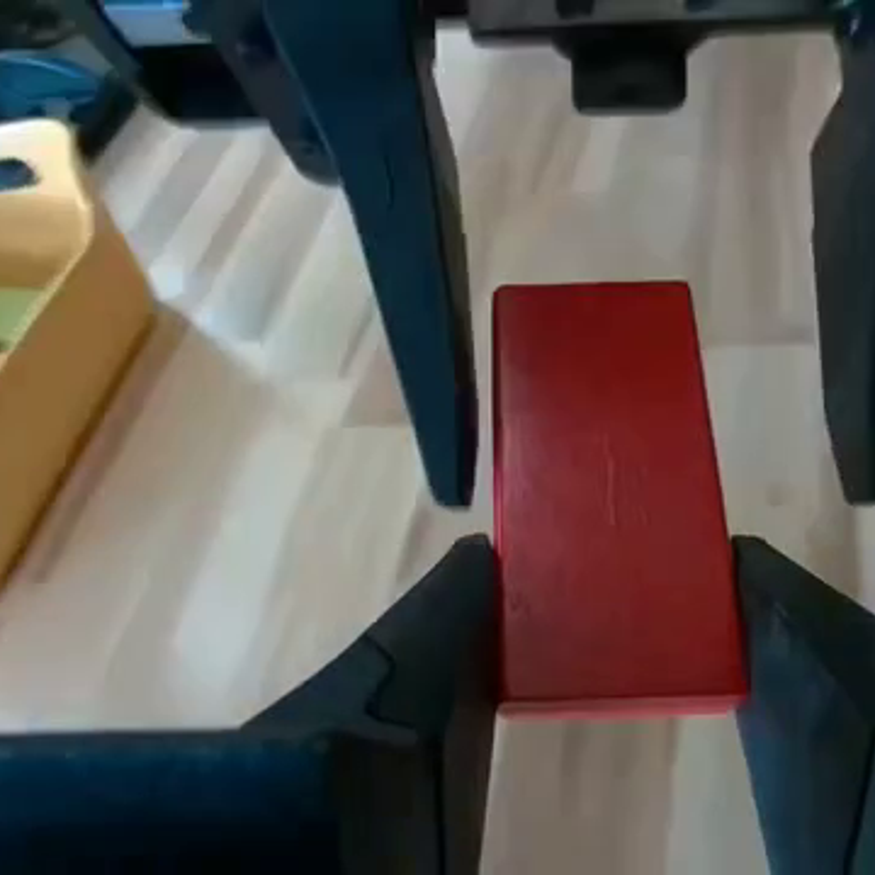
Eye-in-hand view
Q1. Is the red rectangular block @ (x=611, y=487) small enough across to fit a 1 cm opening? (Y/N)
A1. N

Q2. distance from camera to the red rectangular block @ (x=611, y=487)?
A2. 10.0 cm

